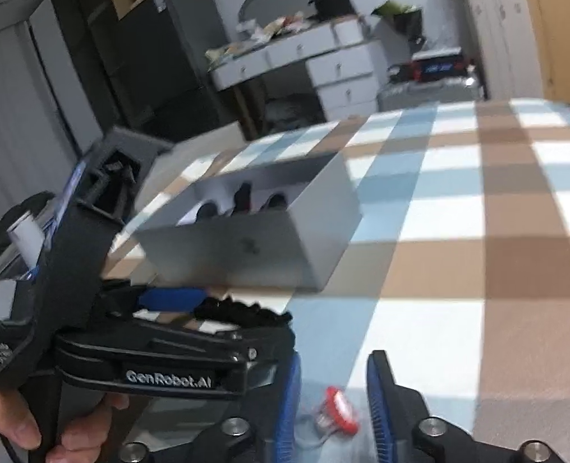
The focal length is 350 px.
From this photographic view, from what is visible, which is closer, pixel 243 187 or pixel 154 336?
pixel 154 336

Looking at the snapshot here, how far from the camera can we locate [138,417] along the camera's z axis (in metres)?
0.190

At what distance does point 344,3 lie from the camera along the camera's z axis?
151.0cm

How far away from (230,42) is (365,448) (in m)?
2.615

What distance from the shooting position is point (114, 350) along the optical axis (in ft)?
0.380

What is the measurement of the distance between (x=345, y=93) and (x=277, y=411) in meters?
1.854

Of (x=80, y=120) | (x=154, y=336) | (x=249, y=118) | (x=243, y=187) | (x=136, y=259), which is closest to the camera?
(x=154, y=336)

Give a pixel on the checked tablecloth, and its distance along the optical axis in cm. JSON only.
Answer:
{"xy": [520, 245], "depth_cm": 19.0}

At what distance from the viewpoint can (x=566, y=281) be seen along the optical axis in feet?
0.489

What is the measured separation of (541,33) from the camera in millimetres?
1359

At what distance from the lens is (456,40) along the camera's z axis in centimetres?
164.5

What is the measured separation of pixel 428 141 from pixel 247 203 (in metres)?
0.253

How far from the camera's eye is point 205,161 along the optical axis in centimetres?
72.2

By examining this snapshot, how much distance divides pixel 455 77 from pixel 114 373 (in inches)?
60.61

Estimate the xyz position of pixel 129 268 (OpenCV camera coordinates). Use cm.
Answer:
(-20.3, 4.3, 41.5)

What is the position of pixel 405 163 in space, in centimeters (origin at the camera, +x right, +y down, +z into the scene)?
(13.2, -7.8, 36.5)

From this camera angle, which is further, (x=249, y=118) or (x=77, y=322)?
(x=249, y=118)

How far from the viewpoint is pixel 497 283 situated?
17.3cm
